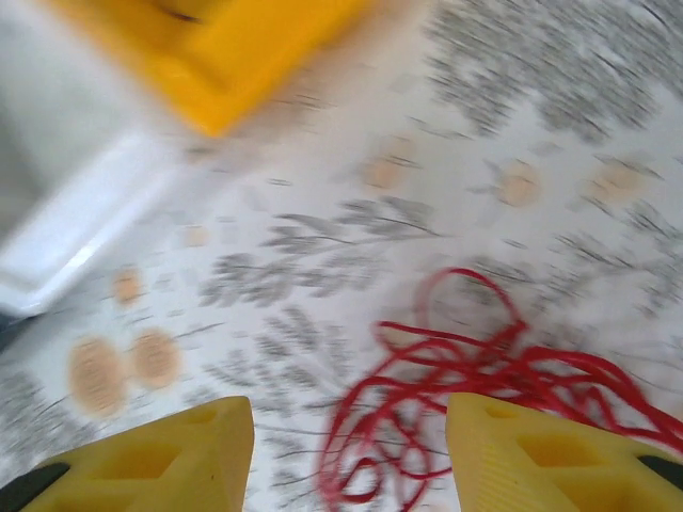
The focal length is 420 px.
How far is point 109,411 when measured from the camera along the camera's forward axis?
21.1cm

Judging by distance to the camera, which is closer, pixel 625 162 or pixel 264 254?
pixel 625 162

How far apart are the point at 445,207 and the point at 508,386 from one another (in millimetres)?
65

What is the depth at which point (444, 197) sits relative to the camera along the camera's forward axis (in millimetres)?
148

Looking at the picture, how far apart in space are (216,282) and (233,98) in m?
0.082

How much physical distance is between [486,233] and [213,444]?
11.0cm

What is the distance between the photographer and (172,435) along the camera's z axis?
0.237 ft

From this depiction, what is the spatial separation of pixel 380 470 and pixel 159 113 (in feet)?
0.498

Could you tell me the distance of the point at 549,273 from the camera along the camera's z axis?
13.7 centimetres

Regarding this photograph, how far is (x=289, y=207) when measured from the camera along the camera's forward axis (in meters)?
0.170

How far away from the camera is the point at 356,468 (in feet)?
0.537

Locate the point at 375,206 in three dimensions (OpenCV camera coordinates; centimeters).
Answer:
(1.1, -1.9, 15.7)

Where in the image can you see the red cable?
(480, 368)

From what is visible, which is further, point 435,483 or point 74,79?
point 74,79

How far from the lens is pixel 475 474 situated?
0.076 metres

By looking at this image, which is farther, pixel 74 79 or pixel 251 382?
pixel 74 79

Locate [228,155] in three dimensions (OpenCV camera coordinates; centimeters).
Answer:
(-5.0, -4.3, 18.0)

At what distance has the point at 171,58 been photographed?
12.6cm
